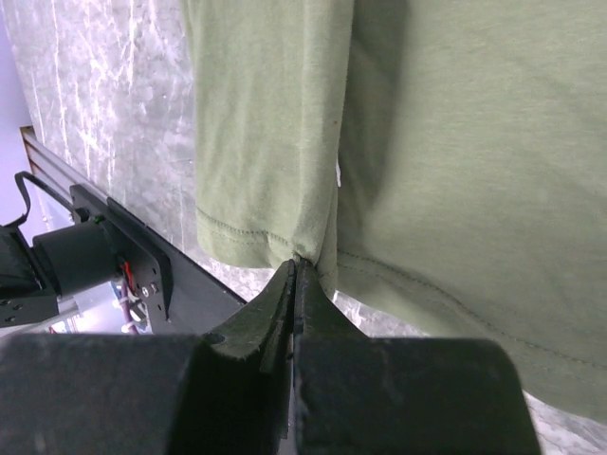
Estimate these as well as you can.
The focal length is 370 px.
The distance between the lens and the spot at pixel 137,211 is 32.9 cm.
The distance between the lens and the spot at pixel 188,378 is 3.3 cm.
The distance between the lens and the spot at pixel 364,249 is 16.4 cm.
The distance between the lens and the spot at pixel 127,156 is 30.8 cm.
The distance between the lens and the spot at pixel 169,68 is 22.4 cm.
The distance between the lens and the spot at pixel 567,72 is 9.7 cm.
